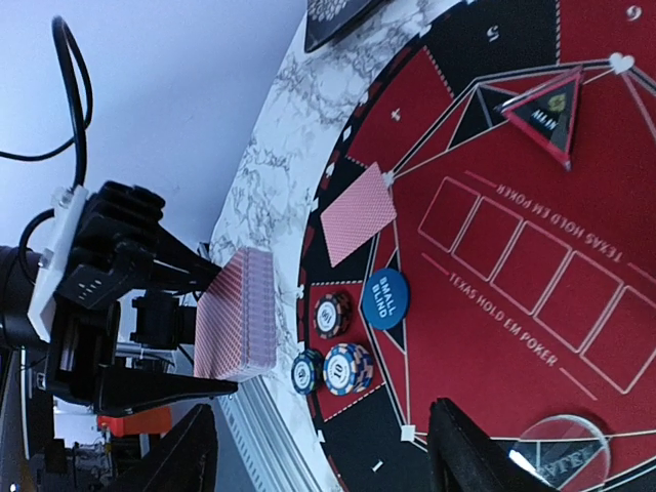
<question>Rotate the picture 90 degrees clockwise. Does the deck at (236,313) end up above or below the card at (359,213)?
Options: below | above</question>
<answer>above</answer>
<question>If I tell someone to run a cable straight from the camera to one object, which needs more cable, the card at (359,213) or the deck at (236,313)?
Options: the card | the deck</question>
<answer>the card</answer>
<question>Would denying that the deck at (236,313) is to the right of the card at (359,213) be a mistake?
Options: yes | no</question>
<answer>no</answer>
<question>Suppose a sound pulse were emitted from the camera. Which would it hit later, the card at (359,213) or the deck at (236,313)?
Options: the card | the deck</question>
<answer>the card</answer>
